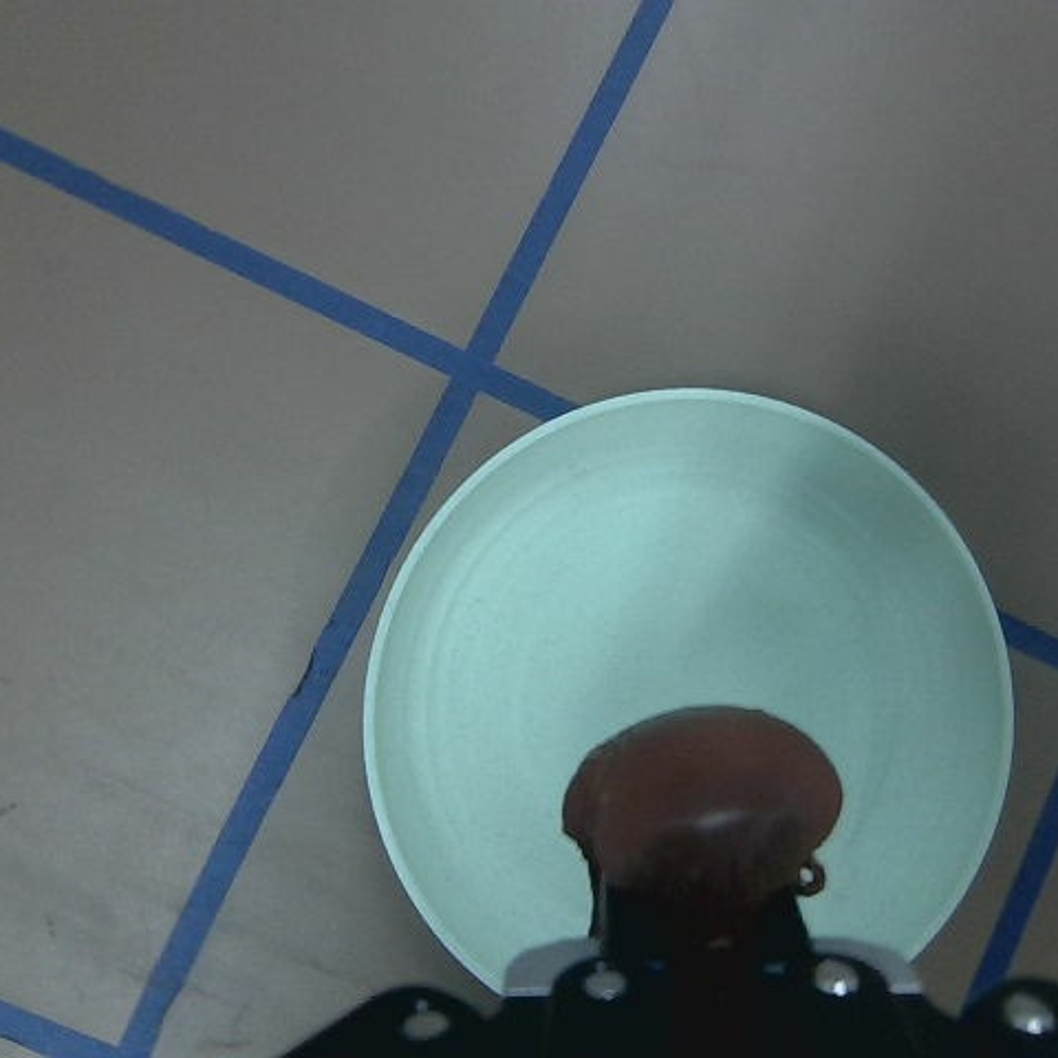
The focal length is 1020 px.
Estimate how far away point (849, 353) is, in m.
0.347
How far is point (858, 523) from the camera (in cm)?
33.3
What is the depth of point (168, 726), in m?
0.316
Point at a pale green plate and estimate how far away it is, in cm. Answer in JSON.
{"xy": [671, 549], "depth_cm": 33.3}
